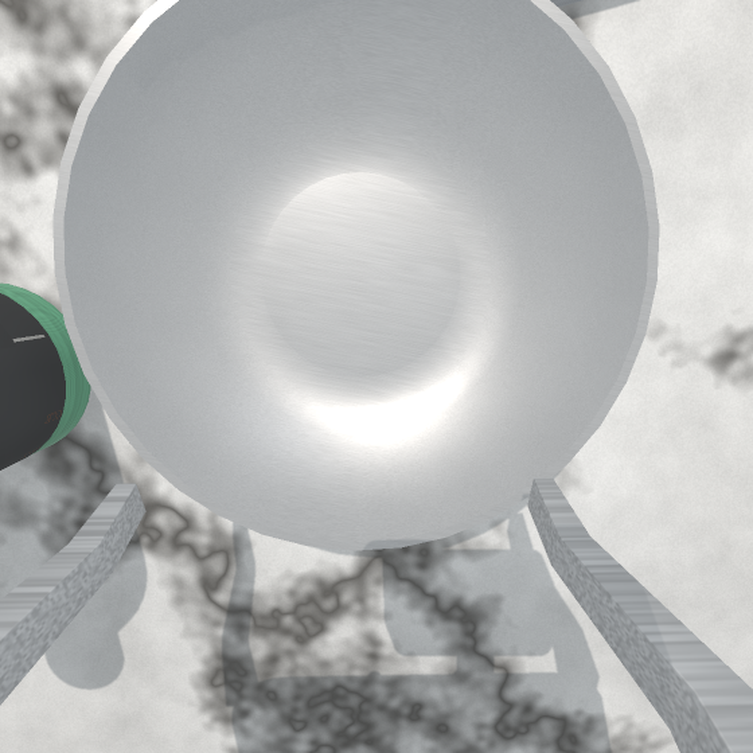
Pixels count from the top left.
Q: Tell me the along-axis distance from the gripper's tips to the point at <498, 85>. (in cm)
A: That'd be 7.3 cm.
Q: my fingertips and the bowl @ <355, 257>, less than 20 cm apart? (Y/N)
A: Y
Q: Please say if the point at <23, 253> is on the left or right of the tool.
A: Hmm, left.
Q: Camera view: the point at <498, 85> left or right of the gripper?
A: Right!
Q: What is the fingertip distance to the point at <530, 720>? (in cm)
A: 17.0 cm in a straight line.
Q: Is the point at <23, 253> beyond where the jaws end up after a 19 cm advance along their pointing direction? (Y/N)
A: N
